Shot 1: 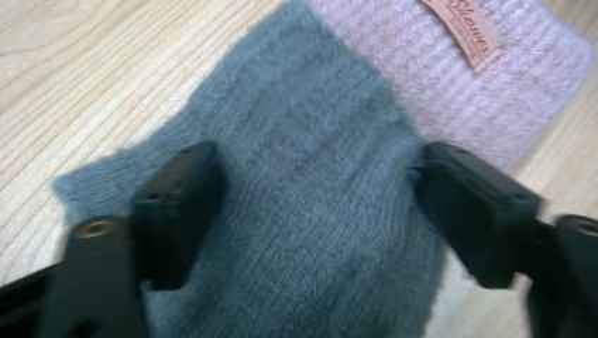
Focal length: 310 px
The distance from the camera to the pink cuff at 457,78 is 108 millimeters.
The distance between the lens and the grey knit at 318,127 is 100 millimeters.
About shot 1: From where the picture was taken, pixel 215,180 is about 91 millimeters away.
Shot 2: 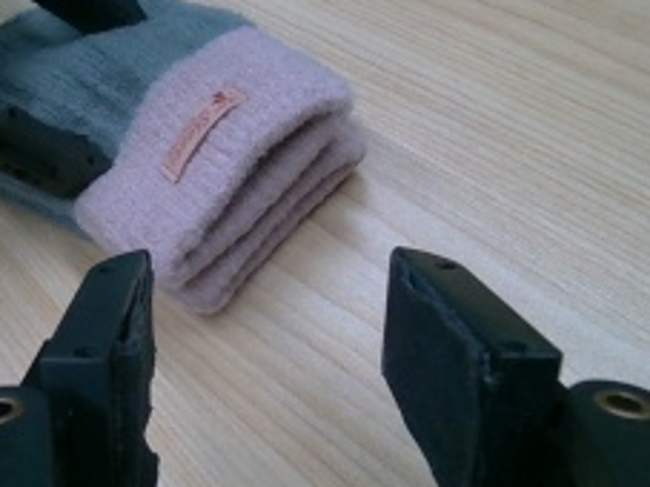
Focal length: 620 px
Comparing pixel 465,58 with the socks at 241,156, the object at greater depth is pixel 465,58.
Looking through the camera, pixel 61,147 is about 176 millimeters away.
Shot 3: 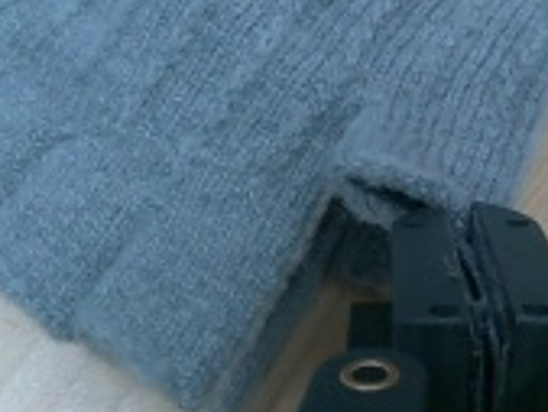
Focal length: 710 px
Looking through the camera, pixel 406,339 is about 79 millimeters away.
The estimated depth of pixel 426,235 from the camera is 98 millimeters.
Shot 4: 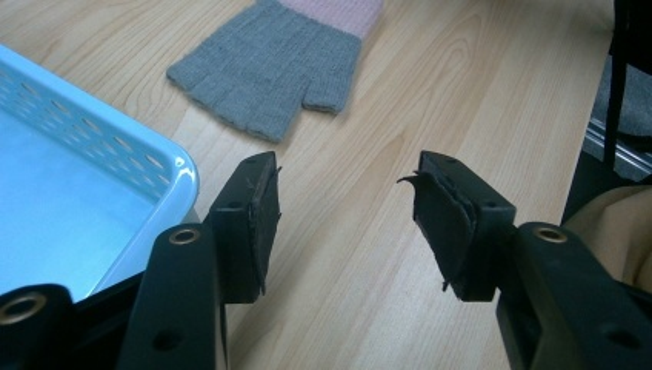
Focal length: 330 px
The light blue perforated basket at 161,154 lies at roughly 117 millimeters from the camera.
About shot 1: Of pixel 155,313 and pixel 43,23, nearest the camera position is pixel 155,313.
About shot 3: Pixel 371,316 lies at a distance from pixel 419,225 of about 16 millimeters.
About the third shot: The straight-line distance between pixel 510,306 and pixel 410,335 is 13 millimeters.
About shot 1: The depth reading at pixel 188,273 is 71 millimeters.
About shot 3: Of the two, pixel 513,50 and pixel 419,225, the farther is pixel 513,50.
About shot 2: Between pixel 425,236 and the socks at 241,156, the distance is 64 millimeters.
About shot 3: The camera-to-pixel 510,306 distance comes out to 79 millimeters.
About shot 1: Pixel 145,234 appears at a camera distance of 67 millimeters.
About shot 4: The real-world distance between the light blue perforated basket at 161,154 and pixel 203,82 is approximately 121 millimeters.
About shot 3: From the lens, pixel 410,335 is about 79 millimeters away.
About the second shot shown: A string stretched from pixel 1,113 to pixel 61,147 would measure 19 millimeters.
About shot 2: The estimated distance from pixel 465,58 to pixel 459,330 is 176 millimeters.
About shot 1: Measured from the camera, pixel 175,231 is 67 millimeters away.
